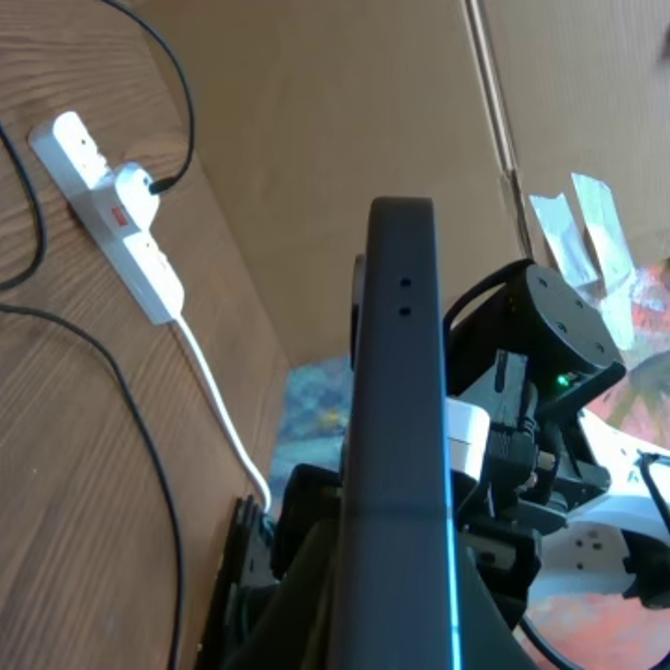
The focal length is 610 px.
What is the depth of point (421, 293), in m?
0.096
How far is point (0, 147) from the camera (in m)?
0.444
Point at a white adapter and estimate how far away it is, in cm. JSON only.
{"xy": [116, 203], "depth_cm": 50.6}
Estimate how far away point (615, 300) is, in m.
1.031
